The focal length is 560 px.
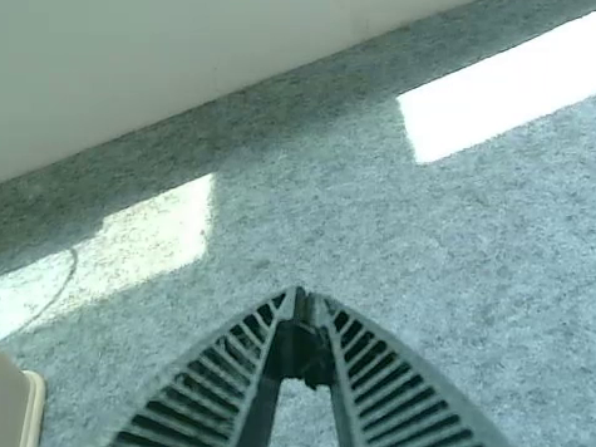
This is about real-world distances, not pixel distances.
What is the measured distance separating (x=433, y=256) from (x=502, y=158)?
0.278 feet

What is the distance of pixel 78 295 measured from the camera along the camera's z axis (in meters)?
0.326

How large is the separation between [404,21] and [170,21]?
0.201m

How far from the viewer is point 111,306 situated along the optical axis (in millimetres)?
313

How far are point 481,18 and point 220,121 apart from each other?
0.235 meters

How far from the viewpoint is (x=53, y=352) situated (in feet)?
0.980

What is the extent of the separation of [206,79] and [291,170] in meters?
0.143

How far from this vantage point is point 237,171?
380 millimetres

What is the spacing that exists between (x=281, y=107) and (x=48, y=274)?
0.196m

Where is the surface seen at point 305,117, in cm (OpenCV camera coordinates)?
(0.5, -7.7, 40.9)

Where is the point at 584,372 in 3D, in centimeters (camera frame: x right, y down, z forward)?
(10.9, 5.7, 21.1)

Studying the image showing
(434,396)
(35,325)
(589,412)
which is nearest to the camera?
(434,396)

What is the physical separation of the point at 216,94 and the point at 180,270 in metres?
0.199

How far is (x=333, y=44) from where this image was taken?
477mm

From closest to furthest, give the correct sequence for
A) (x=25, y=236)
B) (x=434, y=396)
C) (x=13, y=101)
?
(x=434, y=396) < (x=25, y=236) < (x=13, y=101)

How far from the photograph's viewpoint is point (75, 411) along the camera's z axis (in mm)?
266

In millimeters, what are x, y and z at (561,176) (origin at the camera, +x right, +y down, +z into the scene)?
(141, -25, 293)

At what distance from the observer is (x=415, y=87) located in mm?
403

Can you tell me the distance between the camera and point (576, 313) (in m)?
0.230

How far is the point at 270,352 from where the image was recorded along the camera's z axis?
11.1 centimetres

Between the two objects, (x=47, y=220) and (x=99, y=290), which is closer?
(x=99, y=290)

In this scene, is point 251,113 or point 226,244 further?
point 251,113
